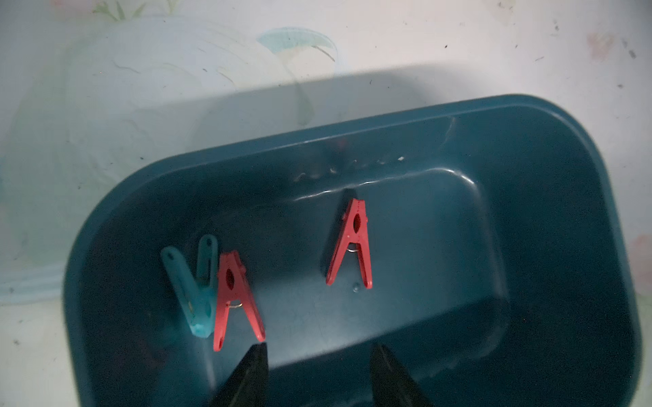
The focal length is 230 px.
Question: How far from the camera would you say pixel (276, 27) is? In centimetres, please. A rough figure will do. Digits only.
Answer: 16

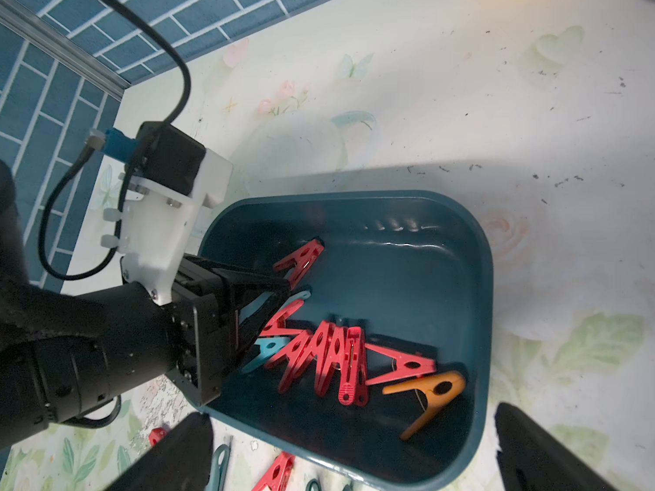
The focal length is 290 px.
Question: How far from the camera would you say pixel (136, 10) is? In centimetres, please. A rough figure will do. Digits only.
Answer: 50

